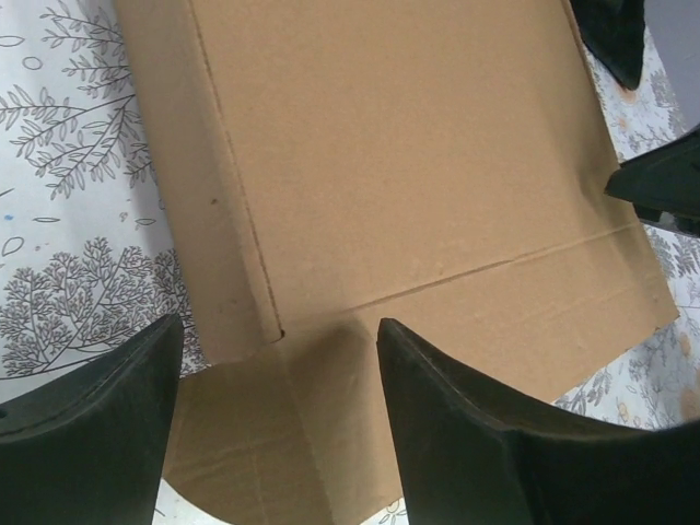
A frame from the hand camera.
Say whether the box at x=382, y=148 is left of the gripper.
no

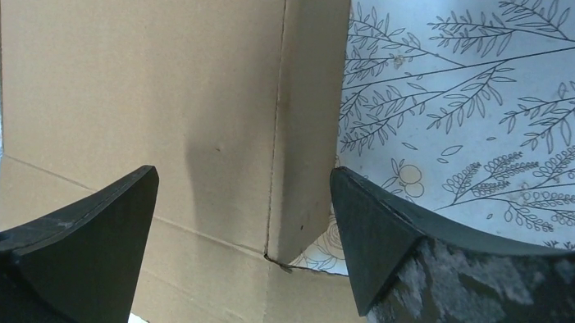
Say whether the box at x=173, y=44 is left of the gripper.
yes

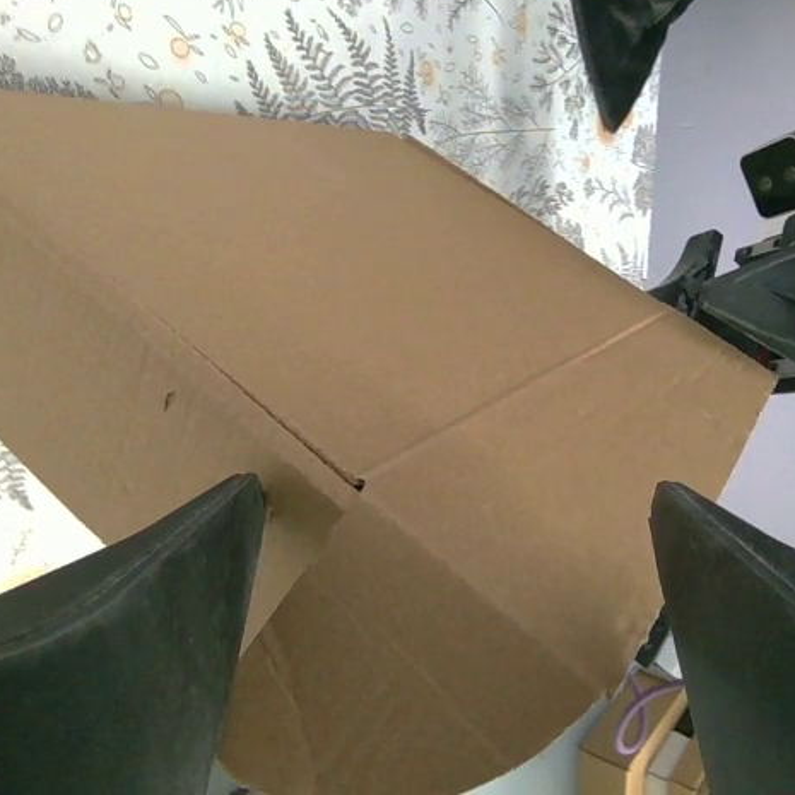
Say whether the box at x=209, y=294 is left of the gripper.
yes

